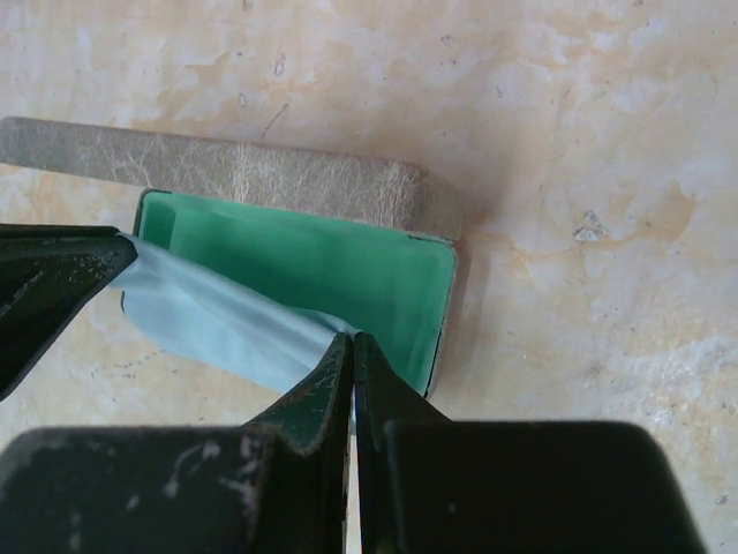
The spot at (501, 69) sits 0.176 metres from the camera.
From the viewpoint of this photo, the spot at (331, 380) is 0.101 metres away.
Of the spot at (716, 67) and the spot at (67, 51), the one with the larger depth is the spot at (67, 51).
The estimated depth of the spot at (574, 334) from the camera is 0.168 metres.
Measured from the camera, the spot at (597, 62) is 0.164 metres away.
